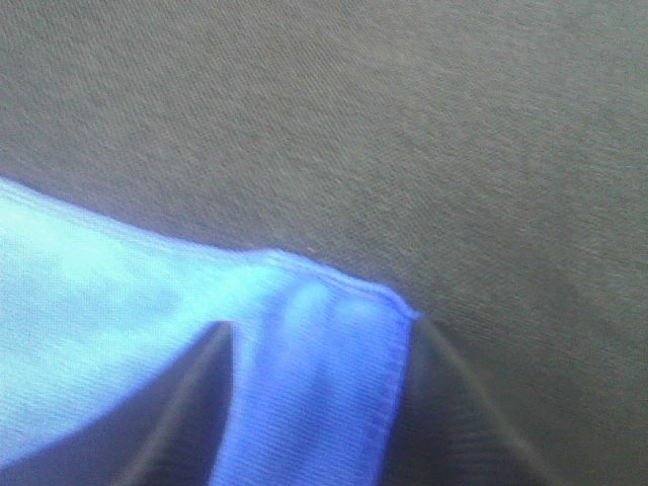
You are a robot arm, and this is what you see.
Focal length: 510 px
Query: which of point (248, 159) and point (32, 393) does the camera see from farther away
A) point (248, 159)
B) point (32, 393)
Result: A
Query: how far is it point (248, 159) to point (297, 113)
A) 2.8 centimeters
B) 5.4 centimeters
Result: A
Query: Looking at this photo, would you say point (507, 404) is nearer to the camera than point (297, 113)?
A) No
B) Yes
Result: B
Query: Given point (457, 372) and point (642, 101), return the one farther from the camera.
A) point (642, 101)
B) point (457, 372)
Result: A
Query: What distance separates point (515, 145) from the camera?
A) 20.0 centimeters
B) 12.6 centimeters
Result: A
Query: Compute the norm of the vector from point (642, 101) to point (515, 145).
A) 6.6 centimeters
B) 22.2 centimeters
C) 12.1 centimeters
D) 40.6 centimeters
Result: A
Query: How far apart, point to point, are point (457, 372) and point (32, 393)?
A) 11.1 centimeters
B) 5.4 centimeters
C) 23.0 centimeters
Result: A
